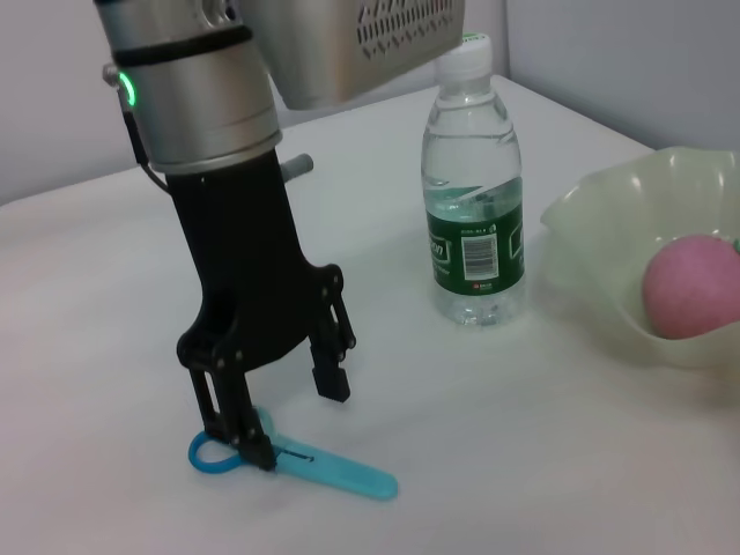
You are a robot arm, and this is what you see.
Question: what length is the bottle at 471,158
Answer: roughly 0.177 m

Question: how wide is the bottle at 471,158, more than 0.1 m?
Answer: no

Question: Give the depth of the bottle at 471,158 relative to the camera.
Answer: roughly 0.400 m

